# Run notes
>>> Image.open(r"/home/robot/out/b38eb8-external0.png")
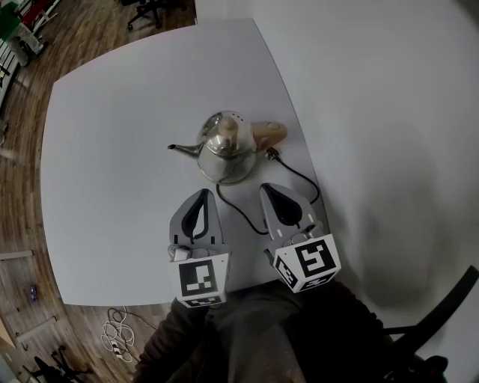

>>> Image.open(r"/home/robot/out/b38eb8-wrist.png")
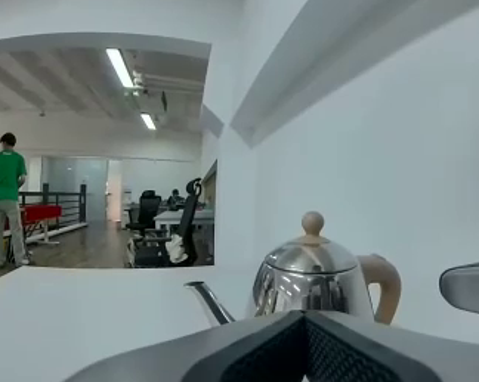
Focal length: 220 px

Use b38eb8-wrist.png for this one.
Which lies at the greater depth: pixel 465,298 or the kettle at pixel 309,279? The kettle at pixel 309,279
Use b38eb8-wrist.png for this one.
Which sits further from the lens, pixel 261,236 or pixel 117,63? Pixel 117,63
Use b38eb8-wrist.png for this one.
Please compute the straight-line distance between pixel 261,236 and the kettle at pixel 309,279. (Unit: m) Approximately 1.046 meters
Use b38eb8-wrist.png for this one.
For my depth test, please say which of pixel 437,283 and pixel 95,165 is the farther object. Pixel 95,165
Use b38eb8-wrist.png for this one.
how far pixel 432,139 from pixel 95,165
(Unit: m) Approximately 6.078 meters
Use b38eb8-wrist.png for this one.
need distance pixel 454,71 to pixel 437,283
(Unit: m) Approximately 0.360 meters
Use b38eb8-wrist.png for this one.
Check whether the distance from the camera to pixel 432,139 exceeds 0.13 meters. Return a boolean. True
